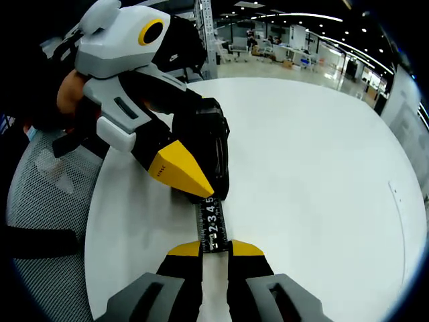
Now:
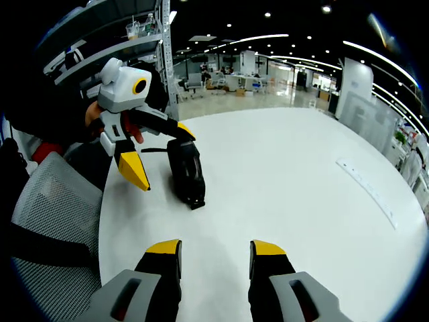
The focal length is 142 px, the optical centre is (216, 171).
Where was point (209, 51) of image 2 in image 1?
[256, 19]
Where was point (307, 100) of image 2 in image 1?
[354, 91]
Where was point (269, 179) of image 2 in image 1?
[317, 191]
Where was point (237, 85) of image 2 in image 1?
[285, 57]
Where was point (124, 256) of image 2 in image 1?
[106, 253]
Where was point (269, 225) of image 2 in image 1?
[297, 267]
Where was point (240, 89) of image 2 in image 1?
[287, 61]
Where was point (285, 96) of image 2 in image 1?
[332, 80]
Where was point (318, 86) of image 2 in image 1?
[367, 80]
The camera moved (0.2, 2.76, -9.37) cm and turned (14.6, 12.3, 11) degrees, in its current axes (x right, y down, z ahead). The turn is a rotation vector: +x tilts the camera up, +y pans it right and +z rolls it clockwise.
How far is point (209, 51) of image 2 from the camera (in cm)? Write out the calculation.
Same point in image 1: (256, 19)
Lens distortion: too large to triangulate
Estimated depth: about 422.1 cm
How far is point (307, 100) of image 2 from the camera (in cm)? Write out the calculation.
Same point in image 1: (354, 91)
Lens distortion: too large to triangulate
Estimated depth: about 361.4 cm
